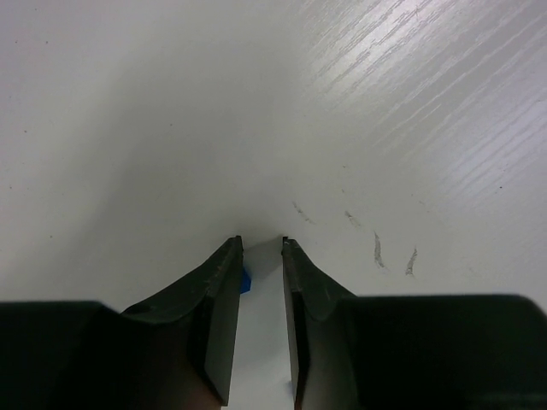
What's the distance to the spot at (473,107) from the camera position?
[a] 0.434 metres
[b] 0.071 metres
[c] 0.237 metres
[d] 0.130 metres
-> d
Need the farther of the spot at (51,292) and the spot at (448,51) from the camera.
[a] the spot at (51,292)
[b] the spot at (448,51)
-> a
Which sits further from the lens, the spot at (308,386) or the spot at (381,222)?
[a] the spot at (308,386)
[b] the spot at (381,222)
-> b
